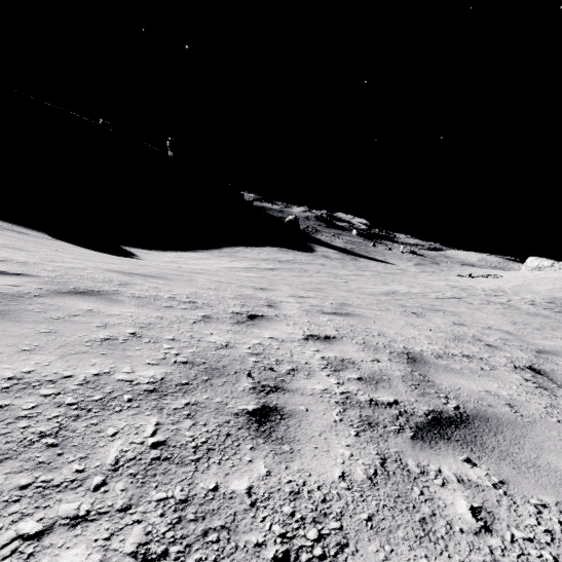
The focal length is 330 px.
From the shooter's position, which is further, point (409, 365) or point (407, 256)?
point (407, 256)

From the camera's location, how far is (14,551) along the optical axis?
2.82ft

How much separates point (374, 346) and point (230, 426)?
298 cm

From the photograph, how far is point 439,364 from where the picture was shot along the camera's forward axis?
410 cm

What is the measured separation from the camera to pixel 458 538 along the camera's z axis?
131cm

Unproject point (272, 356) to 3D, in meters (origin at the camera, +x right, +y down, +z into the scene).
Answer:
(-0.08, 0.72, 3.09)

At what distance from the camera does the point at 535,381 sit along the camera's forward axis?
13.9 feet

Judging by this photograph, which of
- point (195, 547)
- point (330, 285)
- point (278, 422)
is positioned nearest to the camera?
point (195, 547)

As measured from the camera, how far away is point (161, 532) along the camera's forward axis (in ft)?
3.38

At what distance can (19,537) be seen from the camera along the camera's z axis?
2.95 feet

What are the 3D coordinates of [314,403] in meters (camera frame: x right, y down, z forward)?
(0.23, 0.87, 2.28)

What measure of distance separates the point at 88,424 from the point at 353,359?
2.70 m

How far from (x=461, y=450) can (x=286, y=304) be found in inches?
186

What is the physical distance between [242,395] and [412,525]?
46.1 inches

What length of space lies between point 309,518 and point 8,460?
3.84 feet

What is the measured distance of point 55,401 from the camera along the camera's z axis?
159 cm

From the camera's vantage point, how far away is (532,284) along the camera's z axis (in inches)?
1328

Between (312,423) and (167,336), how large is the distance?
5.25 ft

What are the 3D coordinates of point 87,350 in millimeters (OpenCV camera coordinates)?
(-1373, 502, 2248)

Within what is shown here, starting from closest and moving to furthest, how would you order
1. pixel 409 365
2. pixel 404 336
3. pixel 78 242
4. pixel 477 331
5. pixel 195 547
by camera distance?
pixel 195 547
pixel 409 365
pixel 404 336
pixel 477 331
pixel 78 242

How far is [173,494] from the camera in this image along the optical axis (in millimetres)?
1195

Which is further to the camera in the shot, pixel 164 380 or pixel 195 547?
pixel 164 380

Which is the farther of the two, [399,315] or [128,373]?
[399,315]
